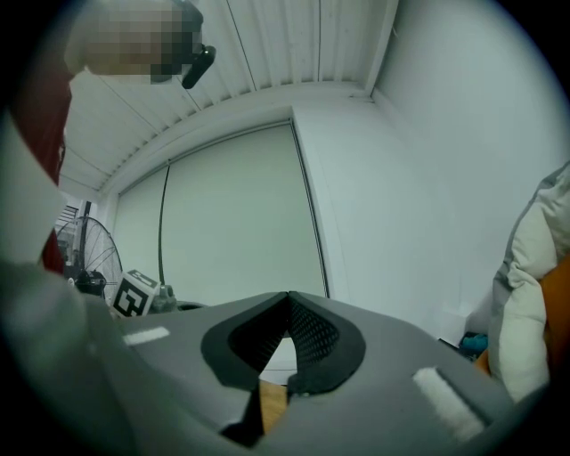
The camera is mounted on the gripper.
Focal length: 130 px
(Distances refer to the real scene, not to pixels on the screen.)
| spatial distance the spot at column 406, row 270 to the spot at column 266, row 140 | 1.719 m |
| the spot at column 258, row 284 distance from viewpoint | 1.023 m |
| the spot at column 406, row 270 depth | 0.717 m |
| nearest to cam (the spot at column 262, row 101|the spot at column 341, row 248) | The spot at column 341, row 248 |
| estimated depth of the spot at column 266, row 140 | 1.307 m |
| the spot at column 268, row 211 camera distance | 1.136 m |
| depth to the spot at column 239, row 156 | 1.302 m |
